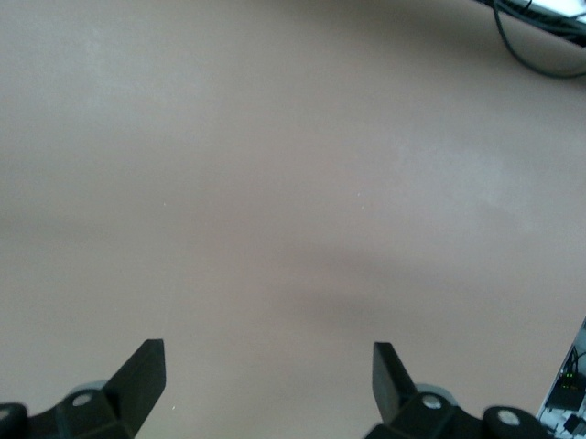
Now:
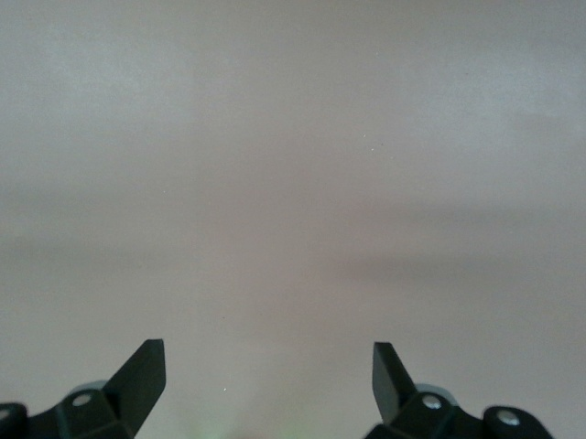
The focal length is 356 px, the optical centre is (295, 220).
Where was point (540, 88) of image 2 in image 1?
[503, 188]
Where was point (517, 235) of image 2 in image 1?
[466, 305]
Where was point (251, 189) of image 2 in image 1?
[248, 219]
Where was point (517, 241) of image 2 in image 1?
[465, 311]
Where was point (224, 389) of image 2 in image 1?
[173, 407]
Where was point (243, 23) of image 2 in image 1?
[276, 73]
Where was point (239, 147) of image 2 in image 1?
[246, 179]
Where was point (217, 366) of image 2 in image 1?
[172, 383]
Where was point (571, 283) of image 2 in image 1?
[501, 355]
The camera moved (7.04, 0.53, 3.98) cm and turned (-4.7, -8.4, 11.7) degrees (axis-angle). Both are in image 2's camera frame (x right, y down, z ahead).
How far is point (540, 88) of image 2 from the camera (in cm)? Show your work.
In image 1: (503, 188)
Lens distortion: small
Corrected for the turn = (503, 188) rotated by (4.7, 8.4, -11.7) degrees = (568, 101)
Parallax in x = 568 - 540 = 28 px
Pixels from centre = 568 - 295 = 273 px
Depth = (focal length * move right - pixels from centre * move ahead) / parallax = (356 * 7.04 - 273 * 3.98) / 28 = (2506.24 - 1086.54) / 28 = 1419.7 / 28 = 50.7 cm
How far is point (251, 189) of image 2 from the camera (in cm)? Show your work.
In image 1: (248, 219)
Lens distortion: small
Corrected for the turn = (248, 219) rotated by (4.7, 8.4, -11.7) degrees = (298, 194)
Parallax in x = 298 - 251 = 47 px
Pixels from centre = 298 - 295 = 3 px
Depth = (focal length * move right - pixels from centre * move ahead) / parallax = (356 * 7.04 - 3 * 3.98) / 47 = (2506.24 - 11.94) / 47 = 2494.3 / 47 = 53.1 cm
